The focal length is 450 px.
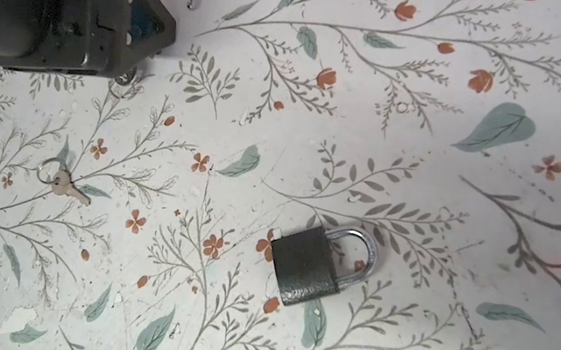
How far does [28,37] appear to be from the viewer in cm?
20.3

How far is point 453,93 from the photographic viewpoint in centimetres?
23.6

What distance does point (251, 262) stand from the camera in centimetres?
24.4

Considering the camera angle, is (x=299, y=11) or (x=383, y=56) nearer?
(x=383, y=56)

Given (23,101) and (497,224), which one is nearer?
(497,224)

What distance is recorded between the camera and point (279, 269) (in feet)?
0.739

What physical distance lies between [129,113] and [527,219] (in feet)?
0.786

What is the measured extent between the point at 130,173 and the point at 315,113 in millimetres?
127

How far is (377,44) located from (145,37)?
14.3 cm

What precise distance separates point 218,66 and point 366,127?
0.343 feet

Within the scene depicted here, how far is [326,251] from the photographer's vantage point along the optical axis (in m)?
0.221

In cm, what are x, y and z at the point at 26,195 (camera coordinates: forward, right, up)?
(31.2, -18.9, -1.4)

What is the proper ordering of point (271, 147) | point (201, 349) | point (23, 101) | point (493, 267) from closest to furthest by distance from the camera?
point (493, 267), point (201, 349), point (271, 147), point (23, 101)

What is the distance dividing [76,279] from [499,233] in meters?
0.243

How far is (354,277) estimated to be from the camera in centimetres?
21.9

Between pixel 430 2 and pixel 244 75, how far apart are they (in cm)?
11.1

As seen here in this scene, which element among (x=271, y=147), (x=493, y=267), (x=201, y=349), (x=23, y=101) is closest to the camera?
(x=493, y=267)

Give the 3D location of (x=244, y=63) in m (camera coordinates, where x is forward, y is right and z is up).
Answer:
(0.282, -0.024, 0.066)

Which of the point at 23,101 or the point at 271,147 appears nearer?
the point at 271,147

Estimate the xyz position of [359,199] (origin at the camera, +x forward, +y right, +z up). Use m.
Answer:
(0.235, 0.039, -0.012)

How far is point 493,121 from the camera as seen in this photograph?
226mm

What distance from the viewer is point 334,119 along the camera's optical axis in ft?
0.827

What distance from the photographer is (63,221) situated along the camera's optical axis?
29.4 cm
